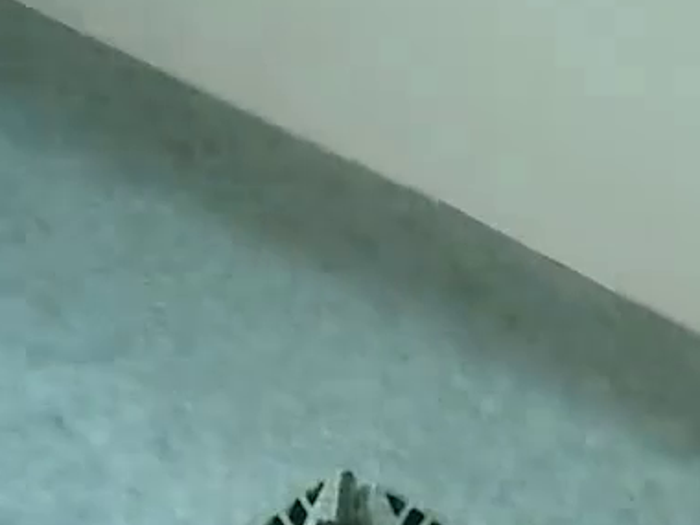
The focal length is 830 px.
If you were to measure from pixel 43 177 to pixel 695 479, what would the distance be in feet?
1.11

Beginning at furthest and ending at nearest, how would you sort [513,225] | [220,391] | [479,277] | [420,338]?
[513,225] > [479,277] > [420,338] > [220,391]

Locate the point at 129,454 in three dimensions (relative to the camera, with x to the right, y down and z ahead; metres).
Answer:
(-0.081, 0.071, 0.310)

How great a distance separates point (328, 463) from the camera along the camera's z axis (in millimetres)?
331

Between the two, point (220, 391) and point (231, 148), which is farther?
point (231, 148)

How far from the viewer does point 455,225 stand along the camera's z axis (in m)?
0.47

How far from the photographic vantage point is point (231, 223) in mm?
417

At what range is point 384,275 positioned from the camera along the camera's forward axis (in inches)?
16.71

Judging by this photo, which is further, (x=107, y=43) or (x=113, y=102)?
(x=107, y=43)

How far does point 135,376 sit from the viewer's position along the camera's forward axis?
0.34 meters

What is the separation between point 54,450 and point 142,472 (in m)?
0.03

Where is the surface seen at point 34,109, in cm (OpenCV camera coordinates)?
(-15.5, -7.4, 43.7)

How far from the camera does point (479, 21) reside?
0.44 m

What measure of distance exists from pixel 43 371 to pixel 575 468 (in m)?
0.23

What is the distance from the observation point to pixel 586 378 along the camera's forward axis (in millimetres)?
412

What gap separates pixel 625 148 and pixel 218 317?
0.24m

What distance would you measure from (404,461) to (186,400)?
0.301 ft

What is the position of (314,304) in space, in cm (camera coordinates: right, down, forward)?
(-1.7, 2.0, 39.3)

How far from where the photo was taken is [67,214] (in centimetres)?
39.0

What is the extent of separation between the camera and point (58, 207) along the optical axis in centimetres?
39.2

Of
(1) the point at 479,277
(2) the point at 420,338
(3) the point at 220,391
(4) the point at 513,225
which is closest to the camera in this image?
(3) the point at 220,391

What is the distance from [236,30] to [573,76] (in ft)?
0.62

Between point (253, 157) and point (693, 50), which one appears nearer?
point (693, 50)
